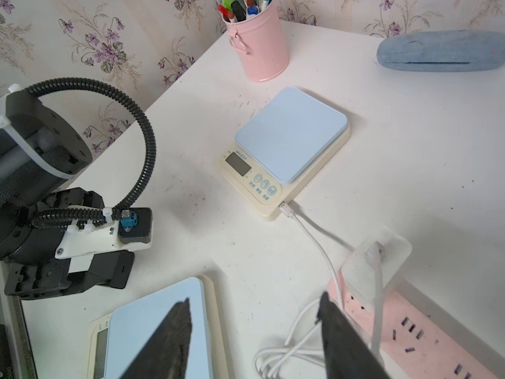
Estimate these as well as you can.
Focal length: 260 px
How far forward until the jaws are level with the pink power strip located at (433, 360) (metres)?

Approx. 0.061 m

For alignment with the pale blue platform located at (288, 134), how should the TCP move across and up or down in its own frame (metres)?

0.050 m to the right, then 0.038 m down

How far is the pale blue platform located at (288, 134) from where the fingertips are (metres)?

Approx. 0.296 m

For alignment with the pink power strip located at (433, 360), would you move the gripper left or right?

Right

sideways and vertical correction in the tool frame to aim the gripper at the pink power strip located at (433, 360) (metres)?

0.144 m to the right, then 0.134 m down

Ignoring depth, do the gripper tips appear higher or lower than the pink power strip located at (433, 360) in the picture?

Higher

